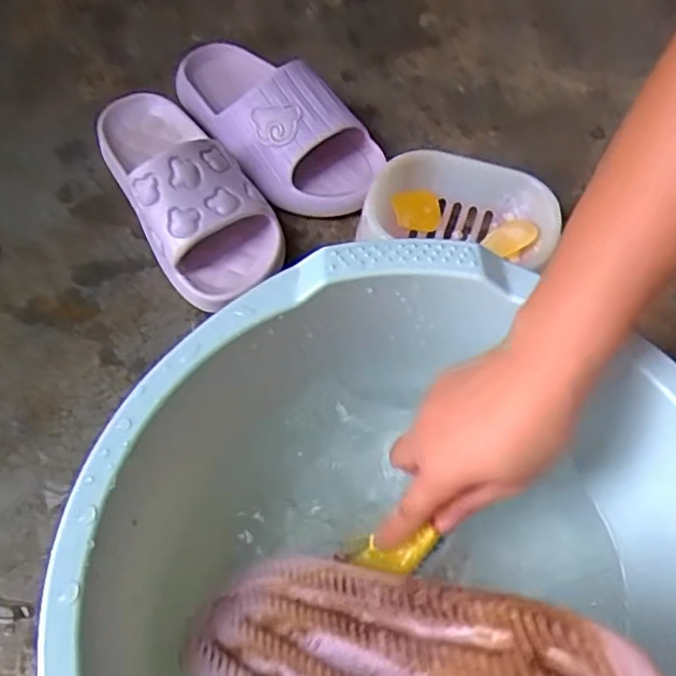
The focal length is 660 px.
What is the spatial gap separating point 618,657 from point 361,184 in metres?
0.44

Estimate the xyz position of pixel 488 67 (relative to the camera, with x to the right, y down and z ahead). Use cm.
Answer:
(15.7, -28.3, 69.2)

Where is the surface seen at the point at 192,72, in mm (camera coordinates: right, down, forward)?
(-148, -271, 675)

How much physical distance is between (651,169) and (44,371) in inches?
17.86

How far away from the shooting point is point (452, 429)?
0.36 meters

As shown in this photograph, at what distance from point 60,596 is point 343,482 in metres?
0.19

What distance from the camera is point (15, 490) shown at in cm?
47.6

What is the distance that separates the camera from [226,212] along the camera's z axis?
0.54 m

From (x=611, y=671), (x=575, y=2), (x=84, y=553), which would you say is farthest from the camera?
(x=575, y=2)

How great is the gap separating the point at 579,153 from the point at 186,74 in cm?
39.2

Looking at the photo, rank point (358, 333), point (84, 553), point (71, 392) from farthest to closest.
point (71, 392) → point (358, 333) → point (84, 553)

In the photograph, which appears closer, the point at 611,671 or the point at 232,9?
the point at 611,671

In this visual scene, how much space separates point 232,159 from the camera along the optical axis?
57.4 cm

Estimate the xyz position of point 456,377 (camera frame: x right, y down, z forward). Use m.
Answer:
(0.066, 0.022, 0.368)

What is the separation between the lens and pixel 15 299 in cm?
55.8

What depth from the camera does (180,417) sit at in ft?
1.39

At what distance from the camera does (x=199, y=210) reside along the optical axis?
0.53 m

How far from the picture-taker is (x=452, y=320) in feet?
1.36

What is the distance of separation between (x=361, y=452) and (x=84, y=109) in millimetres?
468

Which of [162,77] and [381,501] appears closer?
[381,501]

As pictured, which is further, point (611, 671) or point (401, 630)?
point (401, 630)

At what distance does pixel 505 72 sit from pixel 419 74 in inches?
3.75

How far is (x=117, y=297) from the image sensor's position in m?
0.56
